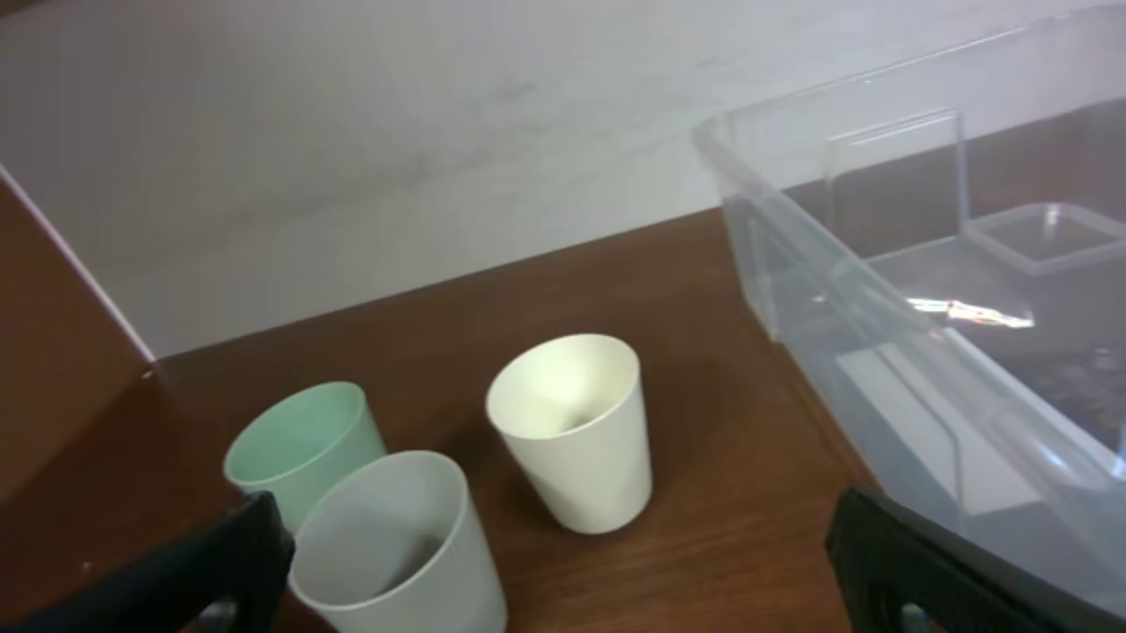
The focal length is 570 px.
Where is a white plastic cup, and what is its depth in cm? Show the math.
Location: (565, 403)
Endpoints: (557, 338), (578, 532)
Span in pixels = sqrt((578 - 557)^2 + (532 - 338)^2) = 195 px
True span: about 10.2 cm
Depth = focal length * true span / span in pixels = 570 * 10.2 / 195 = 29.8 cm
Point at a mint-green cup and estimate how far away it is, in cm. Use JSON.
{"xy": [271, 456], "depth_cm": 32.8}
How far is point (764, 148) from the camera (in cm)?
40.5
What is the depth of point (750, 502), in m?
0.292
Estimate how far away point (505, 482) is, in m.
0.352
